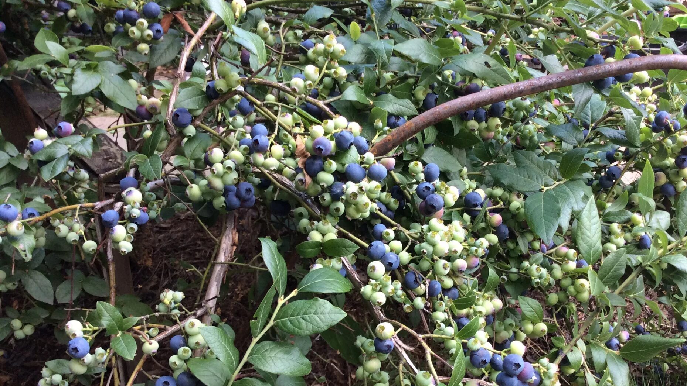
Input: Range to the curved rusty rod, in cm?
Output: about 68.1 centimetres
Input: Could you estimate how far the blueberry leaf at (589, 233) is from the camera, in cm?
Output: about 69.5 centimetres
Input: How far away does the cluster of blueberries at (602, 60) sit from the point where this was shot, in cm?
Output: about 74.2 centimetres
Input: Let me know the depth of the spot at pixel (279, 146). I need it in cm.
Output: about 62.6 centimetres
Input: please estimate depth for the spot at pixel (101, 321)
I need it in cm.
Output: about 57.3 centimetres
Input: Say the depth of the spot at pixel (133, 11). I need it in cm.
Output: about 68.3 centimetres
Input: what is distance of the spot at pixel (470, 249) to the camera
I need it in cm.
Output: about 66.5 centimetres
